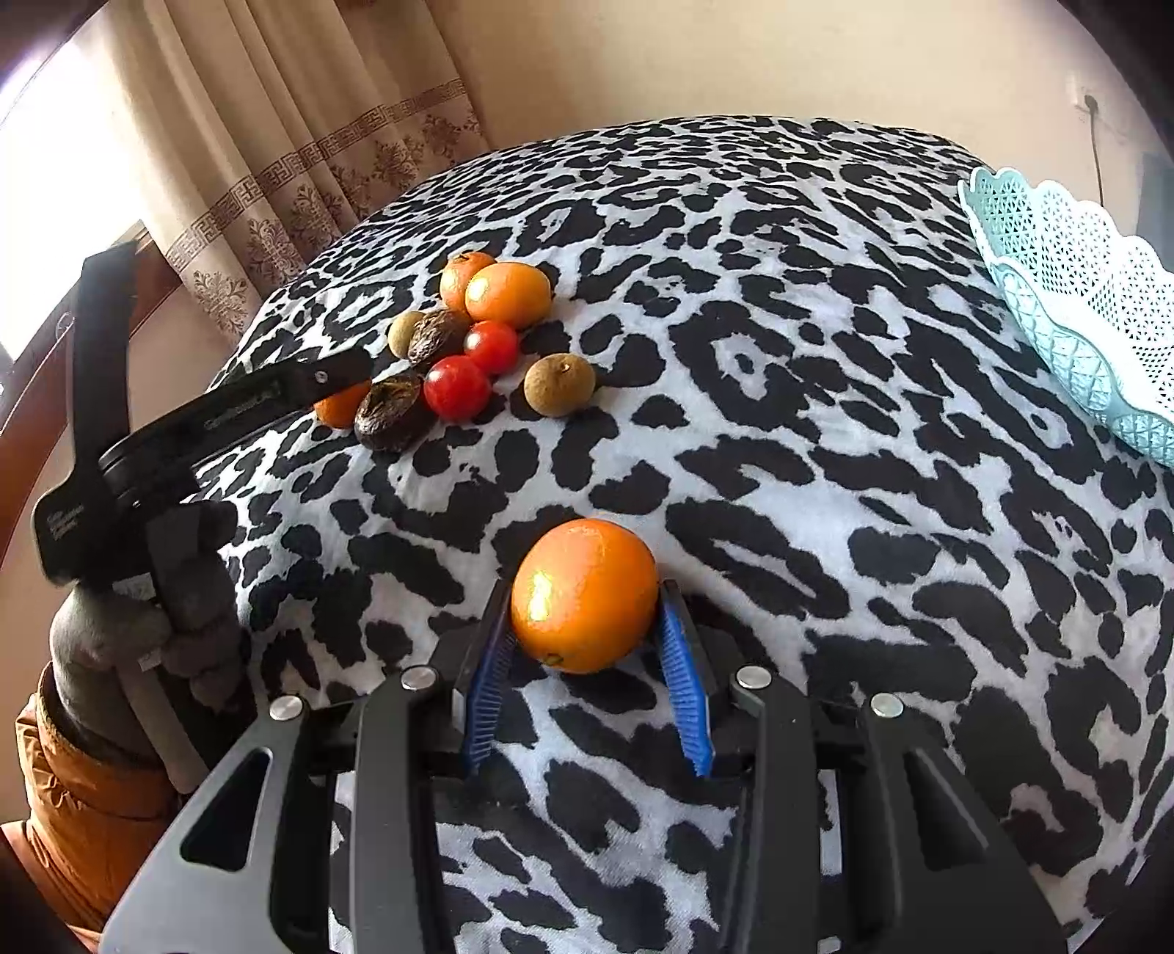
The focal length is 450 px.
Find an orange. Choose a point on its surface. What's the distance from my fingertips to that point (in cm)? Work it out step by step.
Where the fingertips would meet: pixel (585, 605), depth ≈ 12.9 cm
Orange: pixel (585, 588), depth ≈ 10.2 cm
Forward = object depth - fingertip depth = 10.2 - 12.9 = -2.7 cm
Right of the fingertips ≈ 0.0 cm
Down from the fingertips ≈ -1.2 cm
Total distance = √(forward² + right² + down²) = √((-2.7)² + 0.0² + (-1.2)²) = 3.0 cm
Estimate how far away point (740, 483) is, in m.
0.144
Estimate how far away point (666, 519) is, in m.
0.145
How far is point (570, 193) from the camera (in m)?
0.313
